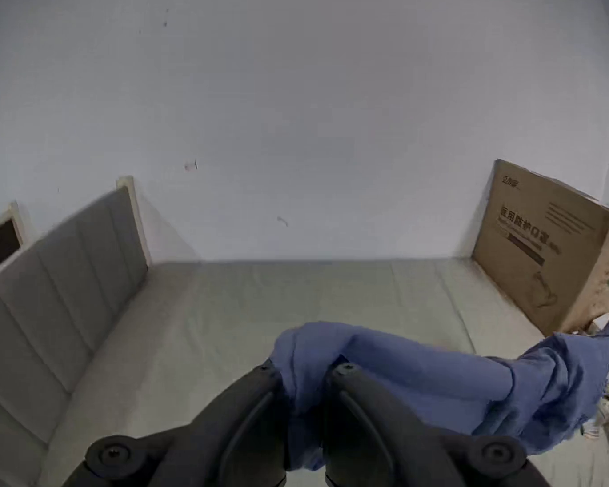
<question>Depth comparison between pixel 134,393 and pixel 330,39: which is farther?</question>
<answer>Probably pixel 330,39.</answer>
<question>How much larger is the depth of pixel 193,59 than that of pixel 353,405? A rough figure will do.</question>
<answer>Pixel 193,59 is 0.58 m farther back.</answer>
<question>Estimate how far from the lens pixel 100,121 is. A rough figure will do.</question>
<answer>0.68 m, roughly.</answer>
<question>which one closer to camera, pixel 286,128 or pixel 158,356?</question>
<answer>Pixel 158,356 is nearer the lens.</answer>
